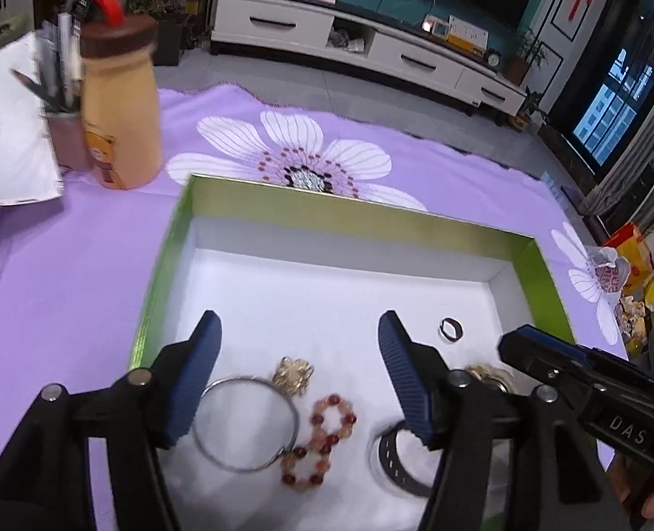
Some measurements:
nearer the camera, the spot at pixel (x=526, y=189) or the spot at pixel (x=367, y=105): the spot at pixel (x=526, y=189)
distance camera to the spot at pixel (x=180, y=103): 12.2 inches
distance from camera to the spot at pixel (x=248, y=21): 47.5 inches
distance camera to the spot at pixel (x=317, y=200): 7.4 inches
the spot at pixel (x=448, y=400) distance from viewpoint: 3.0 inches
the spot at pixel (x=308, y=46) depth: 54.1 inches
